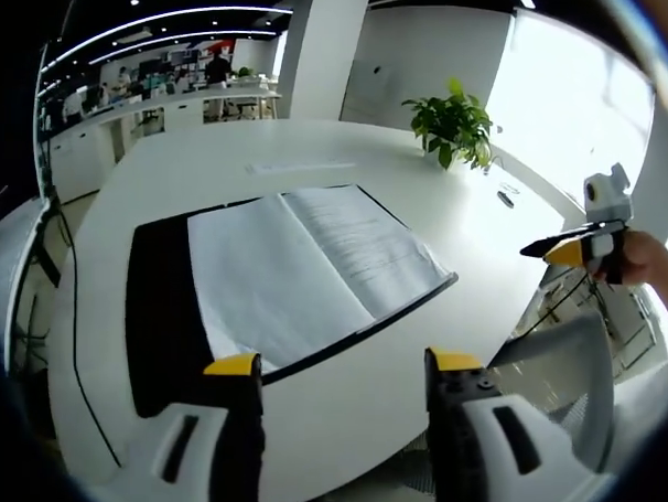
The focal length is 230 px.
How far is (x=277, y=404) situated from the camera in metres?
0.18

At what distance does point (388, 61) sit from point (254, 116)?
2485mm

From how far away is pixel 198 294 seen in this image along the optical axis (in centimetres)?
25.2

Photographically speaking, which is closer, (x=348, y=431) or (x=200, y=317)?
(x=348, y=431)

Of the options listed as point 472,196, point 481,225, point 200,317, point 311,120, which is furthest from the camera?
point 311,120

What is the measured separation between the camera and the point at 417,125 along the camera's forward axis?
820mm

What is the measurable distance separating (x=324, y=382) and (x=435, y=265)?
0.839 ft

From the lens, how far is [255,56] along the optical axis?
4283 millimetres

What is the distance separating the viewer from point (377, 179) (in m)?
0.60

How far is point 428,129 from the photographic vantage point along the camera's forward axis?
2.458 feet

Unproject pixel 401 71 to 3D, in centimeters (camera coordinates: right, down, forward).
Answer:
(87.2, -237.2, 229.5)

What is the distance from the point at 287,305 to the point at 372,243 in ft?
0.58

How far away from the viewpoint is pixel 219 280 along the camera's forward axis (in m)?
0.27

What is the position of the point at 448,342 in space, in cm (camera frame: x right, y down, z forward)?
(15.0, 12.2, 26.5)

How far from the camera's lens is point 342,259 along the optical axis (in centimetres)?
33.1

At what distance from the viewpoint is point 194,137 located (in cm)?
67.3

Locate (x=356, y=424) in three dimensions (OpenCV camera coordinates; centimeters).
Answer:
(2.0, 16.9, 18.0)

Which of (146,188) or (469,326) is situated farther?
(146,188)

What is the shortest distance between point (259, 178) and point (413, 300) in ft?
1.35

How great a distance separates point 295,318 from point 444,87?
2.92 m

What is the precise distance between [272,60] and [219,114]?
2.88m

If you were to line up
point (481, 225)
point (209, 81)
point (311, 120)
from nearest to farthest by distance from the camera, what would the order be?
point (481, 225)
point (311, 120)
point (209, 81)
